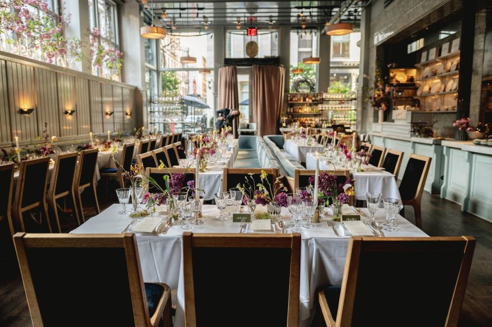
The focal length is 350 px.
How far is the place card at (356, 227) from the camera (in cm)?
195.9
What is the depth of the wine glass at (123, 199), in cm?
230.5
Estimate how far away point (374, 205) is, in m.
2.172
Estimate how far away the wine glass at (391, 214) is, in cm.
204.1
